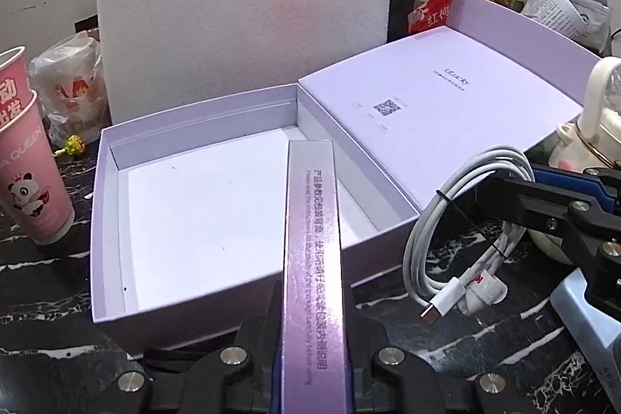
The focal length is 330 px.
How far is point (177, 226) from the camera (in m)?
0.272
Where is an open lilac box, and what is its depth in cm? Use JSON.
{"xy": [107, 218], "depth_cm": 23.7}
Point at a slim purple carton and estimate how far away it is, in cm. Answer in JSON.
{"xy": [312, 250], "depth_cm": 8.5}
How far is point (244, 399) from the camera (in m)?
0.068
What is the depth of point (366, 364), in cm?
7.7
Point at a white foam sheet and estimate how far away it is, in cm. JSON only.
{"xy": [245, 12], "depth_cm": 30.9}
